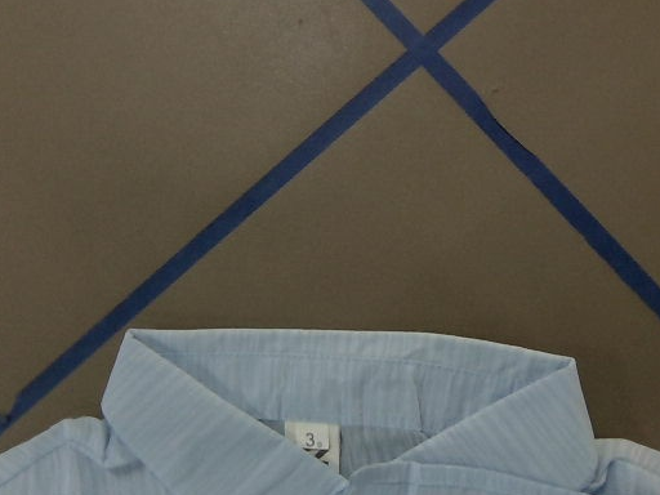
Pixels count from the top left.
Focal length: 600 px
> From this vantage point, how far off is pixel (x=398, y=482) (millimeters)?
Approx. 248 mm
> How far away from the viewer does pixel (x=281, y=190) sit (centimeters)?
Approx. 28.2 cm
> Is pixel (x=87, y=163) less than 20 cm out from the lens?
No
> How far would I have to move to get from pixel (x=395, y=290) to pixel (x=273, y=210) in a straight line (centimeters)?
Approx. 6.8 cm
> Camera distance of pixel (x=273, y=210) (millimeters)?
Approx. 281 mm
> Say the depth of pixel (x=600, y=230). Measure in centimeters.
Approx. 25.7 cm
